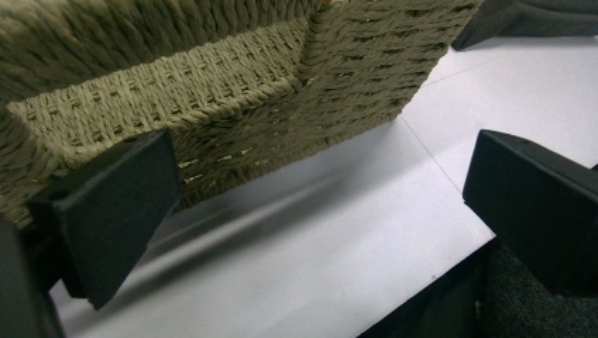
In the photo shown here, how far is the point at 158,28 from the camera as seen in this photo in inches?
2.59

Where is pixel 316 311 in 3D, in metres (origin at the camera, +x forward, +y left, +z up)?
(0.140, -0.008, -0.066)

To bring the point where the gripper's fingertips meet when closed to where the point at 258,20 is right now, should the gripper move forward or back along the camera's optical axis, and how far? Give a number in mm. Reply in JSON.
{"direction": "back", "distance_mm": 30}

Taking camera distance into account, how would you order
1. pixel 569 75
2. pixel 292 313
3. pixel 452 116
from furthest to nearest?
1. pixel 569 75
2. pixel 452 116
3. pixel 292 313

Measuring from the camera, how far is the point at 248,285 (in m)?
0.14

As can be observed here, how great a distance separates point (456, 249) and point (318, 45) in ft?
0.44

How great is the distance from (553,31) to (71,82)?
1.203 ft

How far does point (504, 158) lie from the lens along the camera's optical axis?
0.257ft

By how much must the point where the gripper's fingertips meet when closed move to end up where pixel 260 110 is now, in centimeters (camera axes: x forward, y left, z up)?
(1.2, 2.0, 1.8)

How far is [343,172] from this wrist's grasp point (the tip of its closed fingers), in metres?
0.07

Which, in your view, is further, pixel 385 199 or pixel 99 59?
pixel 385 199

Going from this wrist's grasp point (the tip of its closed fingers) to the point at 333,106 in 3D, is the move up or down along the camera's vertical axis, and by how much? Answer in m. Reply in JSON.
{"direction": "up", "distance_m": 0.025}

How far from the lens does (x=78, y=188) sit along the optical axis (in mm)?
57

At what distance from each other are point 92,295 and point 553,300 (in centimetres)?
26.2

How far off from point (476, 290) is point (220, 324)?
0.719 ft

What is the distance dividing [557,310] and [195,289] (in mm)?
228

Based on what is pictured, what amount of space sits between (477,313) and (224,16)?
0.28 m

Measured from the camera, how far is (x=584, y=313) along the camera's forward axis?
19.5cm

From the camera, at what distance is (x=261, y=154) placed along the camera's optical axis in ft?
0.49

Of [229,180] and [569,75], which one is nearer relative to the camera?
[229,180]

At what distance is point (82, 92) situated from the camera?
0.551 ft

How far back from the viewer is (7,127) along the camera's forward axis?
0.07 metres

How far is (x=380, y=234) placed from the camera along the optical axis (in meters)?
0.17

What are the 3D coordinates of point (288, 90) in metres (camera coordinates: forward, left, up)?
(0.116, 0.004, 0.030)

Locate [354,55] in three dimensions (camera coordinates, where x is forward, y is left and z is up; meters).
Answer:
(0.120, -0.022, 0.045)

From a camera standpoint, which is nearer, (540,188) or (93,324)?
(540,188)

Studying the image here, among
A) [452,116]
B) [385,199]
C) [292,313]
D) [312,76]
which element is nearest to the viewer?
[312,76]
